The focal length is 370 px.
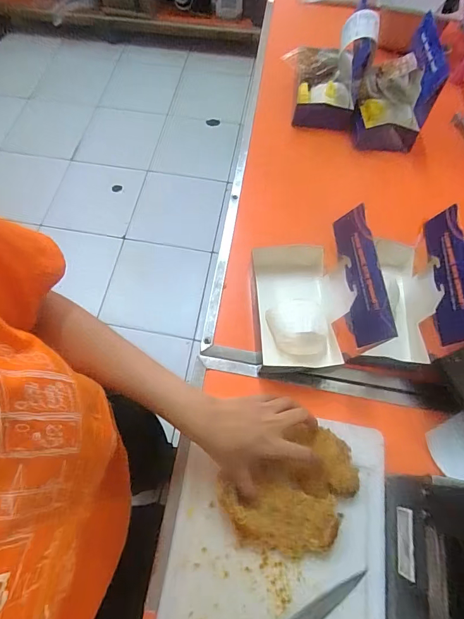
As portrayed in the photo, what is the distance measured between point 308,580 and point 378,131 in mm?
740

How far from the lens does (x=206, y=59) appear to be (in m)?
2.229

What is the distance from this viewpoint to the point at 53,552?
0.243 m

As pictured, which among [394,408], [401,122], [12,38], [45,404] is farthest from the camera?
[12,38]

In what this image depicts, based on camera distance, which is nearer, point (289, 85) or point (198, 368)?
point (198, 368)

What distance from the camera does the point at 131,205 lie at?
188.9cm

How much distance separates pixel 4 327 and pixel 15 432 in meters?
0.065

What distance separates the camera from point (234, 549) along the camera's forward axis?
45.5cm

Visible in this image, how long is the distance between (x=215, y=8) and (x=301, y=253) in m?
2.182

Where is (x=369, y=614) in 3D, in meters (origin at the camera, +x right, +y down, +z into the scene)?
(0.149, 0.333, 0.442)

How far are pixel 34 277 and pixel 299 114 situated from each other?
62.4 cm

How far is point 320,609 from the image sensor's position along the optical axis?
1.450 ft

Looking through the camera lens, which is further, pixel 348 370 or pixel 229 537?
pixel 348 370

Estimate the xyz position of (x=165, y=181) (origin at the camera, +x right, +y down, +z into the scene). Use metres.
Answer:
(-0.337, -0.644, 1.757)

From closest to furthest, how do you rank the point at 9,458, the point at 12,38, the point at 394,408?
the point at 9,458
the point at 394,408
the point at 12,38

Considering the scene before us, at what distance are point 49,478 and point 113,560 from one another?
0.716 feet

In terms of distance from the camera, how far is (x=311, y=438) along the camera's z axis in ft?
1.588

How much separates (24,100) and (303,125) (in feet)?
6.179

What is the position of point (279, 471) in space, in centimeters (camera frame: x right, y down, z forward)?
(5.7, 19.7, 47.3)

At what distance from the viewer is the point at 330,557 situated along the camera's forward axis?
1.501 feet

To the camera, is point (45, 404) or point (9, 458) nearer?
point (9, 458)

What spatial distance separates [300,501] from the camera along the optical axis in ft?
1.511

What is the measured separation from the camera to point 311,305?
54.7 cm
